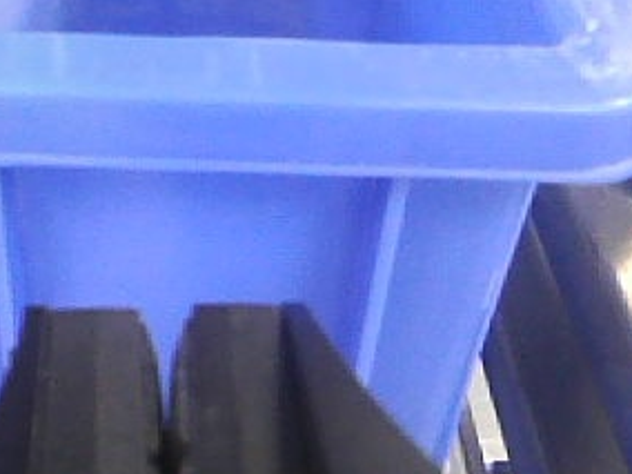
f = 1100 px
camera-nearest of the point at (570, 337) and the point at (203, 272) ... the point at (203, 272)
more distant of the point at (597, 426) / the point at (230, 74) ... the point at (597, 426)
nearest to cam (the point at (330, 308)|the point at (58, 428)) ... the point at (58, 428)
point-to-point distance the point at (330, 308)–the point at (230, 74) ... 0.062 m
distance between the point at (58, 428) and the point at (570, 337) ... 0.291 m
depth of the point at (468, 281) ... 0.214 m
